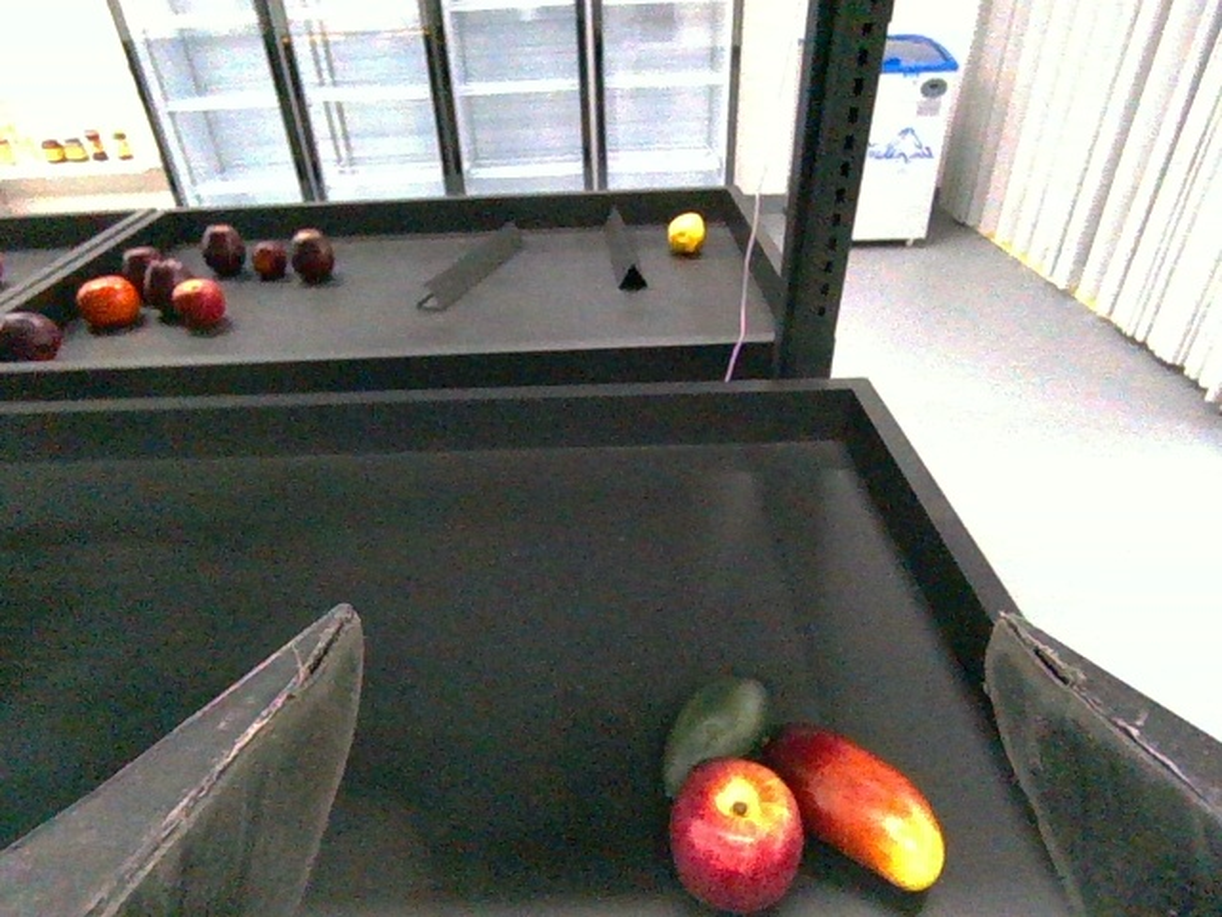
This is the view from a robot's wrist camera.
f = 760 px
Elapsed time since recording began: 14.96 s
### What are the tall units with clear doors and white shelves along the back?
Glass-door display fridges

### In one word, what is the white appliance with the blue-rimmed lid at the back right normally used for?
Freezing

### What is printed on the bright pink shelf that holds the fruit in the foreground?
The shelf is black, not pink.

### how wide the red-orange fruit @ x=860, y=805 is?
around 2.4 inches

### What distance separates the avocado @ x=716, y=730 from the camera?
around 20.1 inches

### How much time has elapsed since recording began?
14.96 s

